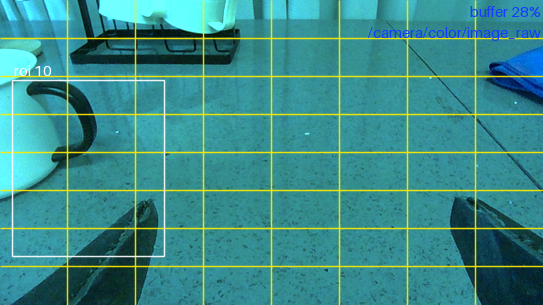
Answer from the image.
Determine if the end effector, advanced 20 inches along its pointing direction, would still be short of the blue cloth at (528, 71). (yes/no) no
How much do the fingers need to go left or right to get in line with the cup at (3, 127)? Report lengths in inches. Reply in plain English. Looks like 7.1 inches left.
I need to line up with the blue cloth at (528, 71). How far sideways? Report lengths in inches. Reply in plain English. It's 11.1 inches right.
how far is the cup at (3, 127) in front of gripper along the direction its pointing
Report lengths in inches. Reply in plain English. 5.1 inches in the pointing direction.
